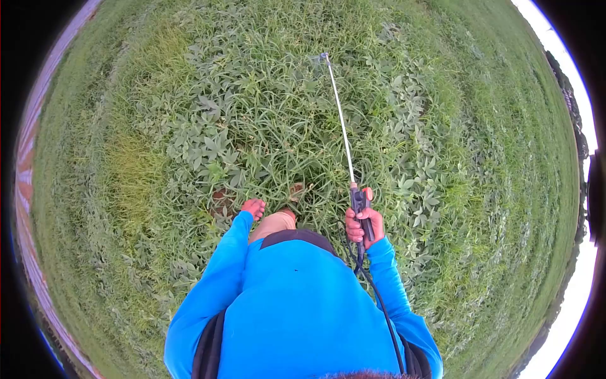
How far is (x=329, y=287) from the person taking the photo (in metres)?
0.299

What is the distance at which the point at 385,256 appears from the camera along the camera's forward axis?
0.449 m

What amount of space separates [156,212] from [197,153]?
489 millimetres

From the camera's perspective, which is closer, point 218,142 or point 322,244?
point 322,244

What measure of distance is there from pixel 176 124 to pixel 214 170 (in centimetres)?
42.3

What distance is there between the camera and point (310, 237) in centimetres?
56.4

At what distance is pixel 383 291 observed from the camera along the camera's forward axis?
41.5 centimetres

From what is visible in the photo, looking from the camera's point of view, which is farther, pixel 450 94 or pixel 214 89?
pixel 450 94

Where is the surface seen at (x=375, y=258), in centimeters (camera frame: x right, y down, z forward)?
(17.4, 15.6, 45.9)

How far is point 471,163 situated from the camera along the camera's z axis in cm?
129.8

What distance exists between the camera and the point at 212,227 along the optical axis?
921 millimetres

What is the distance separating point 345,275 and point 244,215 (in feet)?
1.280

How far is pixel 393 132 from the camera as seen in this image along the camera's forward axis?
106.8 cm

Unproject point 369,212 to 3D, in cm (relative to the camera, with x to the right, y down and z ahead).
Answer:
(14.7, 3.5, 44.4)

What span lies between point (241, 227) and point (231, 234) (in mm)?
49

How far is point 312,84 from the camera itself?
1.000m

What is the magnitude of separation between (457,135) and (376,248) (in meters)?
1.366

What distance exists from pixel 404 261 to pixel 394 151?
2.294 feet

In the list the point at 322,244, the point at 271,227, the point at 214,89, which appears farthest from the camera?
the point at 214,89

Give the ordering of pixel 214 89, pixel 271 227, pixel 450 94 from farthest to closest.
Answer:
1. pixel 450 94
2. pixel 214 89
3. pixel 271 227

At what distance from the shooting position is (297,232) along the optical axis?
0.561m

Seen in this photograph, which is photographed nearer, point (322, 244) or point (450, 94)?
point (322, 244)

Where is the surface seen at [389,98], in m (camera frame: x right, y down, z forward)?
(0.520, -0.626, 1.023)
